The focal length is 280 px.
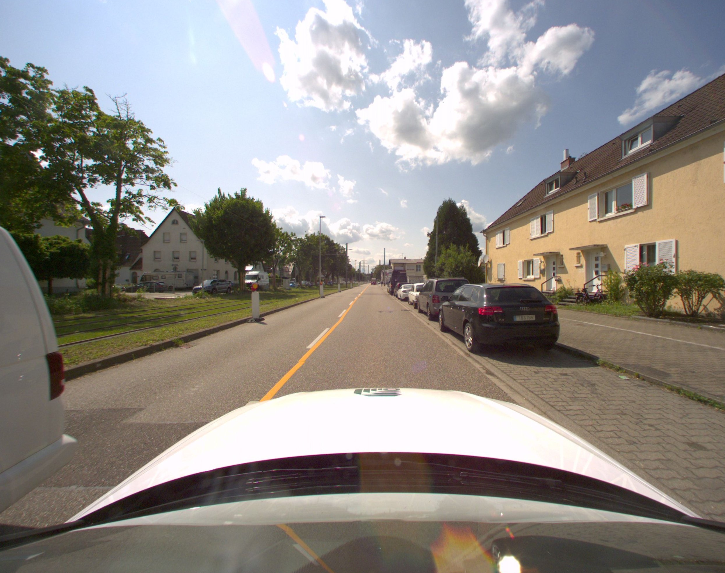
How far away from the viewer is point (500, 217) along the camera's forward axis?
26.5 meters

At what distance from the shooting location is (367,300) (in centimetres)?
2321

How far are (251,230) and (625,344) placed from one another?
33016 millimetres

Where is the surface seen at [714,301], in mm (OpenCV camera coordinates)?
(11655, 479, 8862)

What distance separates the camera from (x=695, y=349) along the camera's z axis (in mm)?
5108

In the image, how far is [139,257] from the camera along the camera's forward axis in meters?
53.0

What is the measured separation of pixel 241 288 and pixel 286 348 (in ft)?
95.3

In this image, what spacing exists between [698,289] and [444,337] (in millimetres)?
8253

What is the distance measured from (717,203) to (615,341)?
7.75 metres

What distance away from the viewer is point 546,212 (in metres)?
17.8

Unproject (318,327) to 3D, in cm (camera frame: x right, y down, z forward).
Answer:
(-150, 140, 995)

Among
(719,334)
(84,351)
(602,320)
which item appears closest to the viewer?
(84,351)

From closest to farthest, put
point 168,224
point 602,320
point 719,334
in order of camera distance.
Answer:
point 719,334 < point 602,320 < point 168,224

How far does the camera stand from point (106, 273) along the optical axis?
7.51ft

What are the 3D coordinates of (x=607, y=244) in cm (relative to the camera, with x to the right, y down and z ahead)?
(1179, -201, 1305)

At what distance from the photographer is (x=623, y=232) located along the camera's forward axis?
12198 millimetres

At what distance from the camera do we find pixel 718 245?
8741mm

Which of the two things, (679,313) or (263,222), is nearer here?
(679,313)

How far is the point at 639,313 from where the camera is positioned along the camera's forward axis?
386 inches

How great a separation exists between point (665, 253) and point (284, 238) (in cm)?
4232

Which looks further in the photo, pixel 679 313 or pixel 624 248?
pixel 624 248

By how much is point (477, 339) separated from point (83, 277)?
5655 mm

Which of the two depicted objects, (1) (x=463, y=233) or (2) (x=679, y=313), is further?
(1) (x=463, y=233)
